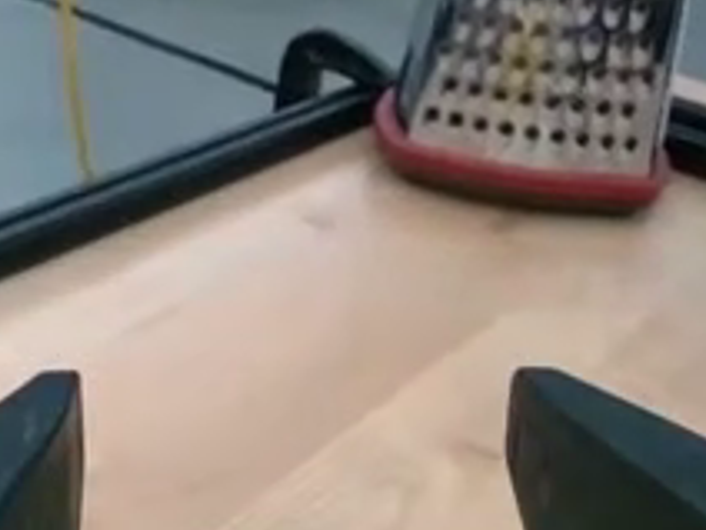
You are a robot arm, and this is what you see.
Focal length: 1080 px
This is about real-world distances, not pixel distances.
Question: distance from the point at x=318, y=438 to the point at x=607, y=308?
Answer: Estimated: 0.172 m.

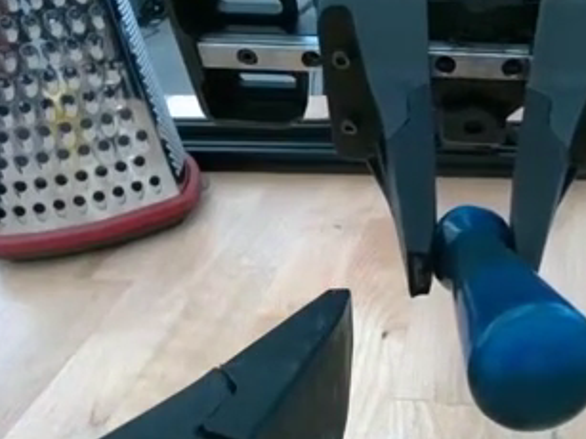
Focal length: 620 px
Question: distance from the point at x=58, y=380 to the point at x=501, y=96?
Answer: Estimated: 0.291 m.

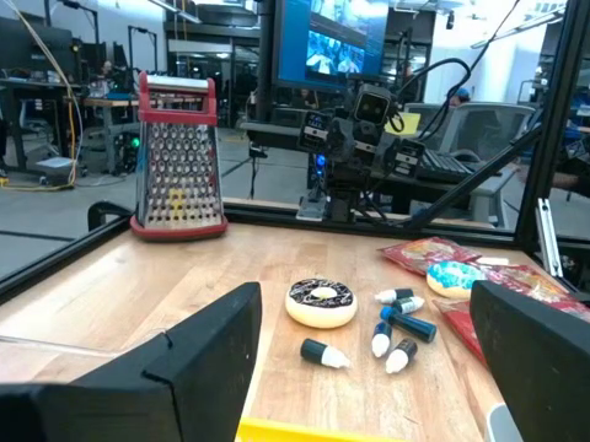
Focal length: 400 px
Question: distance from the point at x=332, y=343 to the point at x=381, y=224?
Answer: Estimated: 0.378 m.

